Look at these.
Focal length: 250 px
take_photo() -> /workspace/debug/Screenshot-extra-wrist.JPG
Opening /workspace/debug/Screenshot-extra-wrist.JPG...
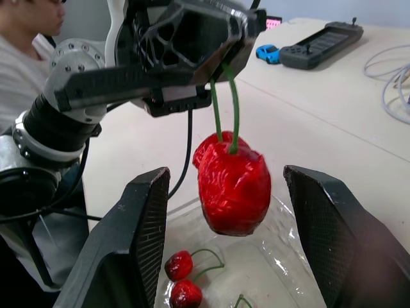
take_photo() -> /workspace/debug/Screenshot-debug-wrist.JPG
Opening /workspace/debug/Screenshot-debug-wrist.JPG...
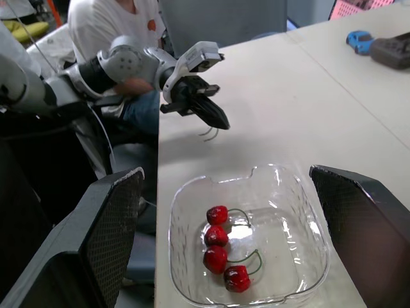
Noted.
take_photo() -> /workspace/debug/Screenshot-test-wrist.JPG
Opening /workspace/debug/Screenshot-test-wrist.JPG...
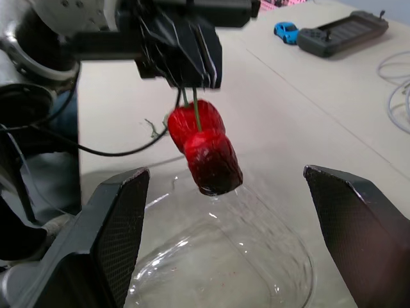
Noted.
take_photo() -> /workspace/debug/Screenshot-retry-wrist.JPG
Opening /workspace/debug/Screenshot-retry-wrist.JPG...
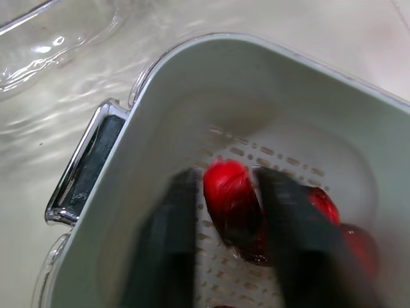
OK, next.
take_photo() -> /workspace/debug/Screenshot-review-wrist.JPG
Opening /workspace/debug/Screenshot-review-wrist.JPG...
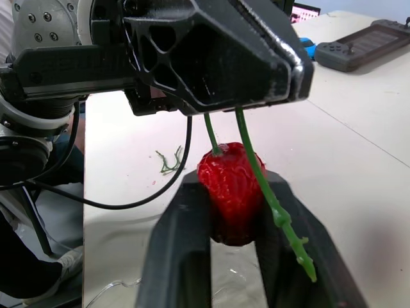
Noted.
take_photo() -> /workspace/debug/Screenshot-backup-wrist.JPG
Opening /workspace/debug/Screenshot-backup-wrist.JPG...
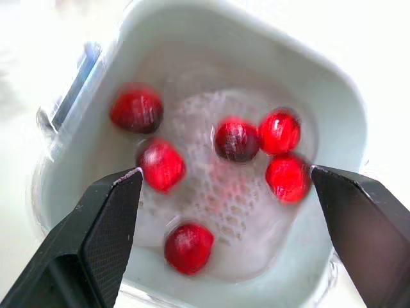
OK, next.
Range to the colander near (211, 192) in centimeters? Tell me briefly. Maybe 17.4 cm.
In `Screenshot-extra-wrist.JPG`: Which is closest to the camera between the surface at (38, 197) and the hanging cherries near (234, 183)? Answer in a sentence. The hanging cherries near (234, 183) are nearer.
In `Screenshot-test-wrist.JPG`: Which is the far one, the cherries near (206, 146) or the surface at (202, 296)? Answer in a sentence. The surface at (202, 296) is further.
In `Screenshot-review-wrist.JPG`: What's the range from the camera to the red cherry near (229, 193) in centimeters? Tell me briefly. Around 6.7 cm.
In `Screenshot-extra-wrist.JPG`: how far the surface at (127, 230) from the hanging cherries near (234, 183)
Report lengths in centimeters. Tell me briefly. Roughly 3.8 cm.
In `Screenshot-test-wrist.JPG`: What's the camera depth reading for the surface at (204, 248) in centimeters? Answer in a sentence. I'd estimate 27.2 cm.
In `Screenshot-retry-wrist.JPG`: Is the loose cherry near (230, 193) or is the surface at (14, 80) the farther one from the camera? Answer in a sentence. The surface at (14, 80), it's more distant.
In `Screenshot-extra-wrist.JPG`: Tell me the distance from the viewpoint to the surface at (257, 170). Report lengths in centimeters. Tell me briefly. 8.7 cm or so.
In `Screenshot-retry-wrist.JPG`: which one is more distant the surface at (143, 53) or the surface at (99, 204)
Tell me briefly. The surface at (143, 53), I'd say.
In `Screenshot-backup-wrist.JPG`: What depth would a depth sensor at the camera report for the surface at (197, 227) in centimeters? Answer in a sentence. It's 16.3 cm away.
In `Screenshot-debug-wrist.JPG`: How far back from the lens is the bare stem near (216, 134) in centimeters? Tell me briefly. About 48.8 cm.
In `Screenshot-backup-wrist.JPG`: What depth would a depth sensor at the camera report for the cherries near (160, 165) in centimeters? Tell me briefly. 15.0 cm from the camera.
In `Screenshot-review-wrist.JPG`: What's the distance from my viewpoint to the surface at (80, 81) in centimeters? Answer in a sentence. I'd say 11.6 cm.
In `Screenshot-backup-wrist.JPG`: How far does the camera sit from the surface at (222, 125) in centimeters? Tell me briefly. Somewhere near 16.4 cm.
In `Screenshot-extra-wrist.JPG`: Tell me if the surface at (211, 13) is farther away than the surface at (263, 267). no
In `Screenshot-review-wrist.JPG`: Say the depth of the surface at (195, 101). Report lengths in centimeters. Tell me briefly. 6.4 cm from the camera.
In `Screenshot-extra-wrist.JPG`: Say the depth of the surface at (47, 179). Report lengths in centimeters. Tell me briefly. Maybe 25.8 cm.
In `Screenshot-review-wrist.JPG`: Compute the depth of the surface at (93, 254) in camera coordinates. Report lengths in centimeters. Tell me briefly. About 28.4 cm.
